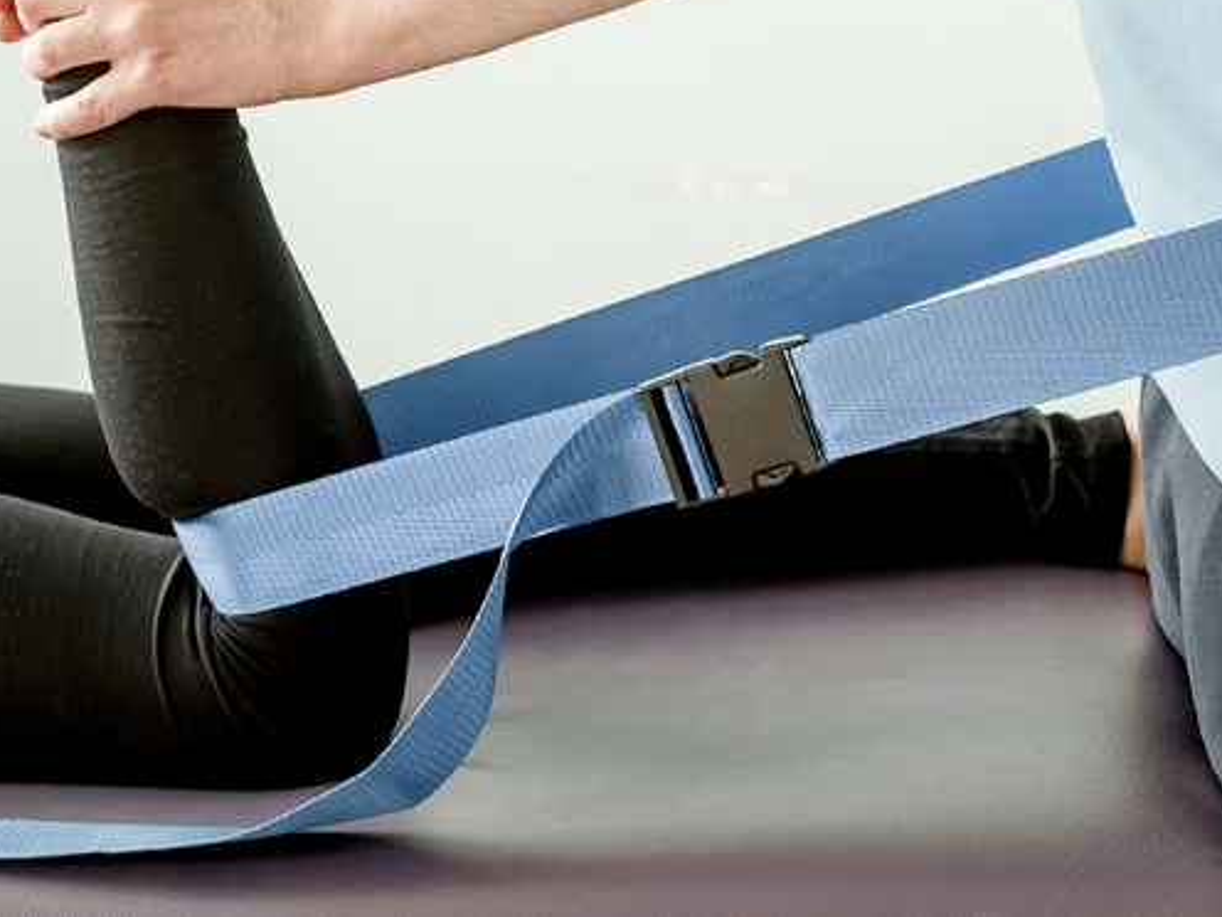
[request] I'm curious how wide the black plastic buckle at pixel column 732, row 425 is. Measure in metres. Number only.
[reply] 0.058
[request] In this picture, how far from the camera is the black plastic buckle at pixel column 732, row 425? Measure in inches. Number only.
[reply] 45.9
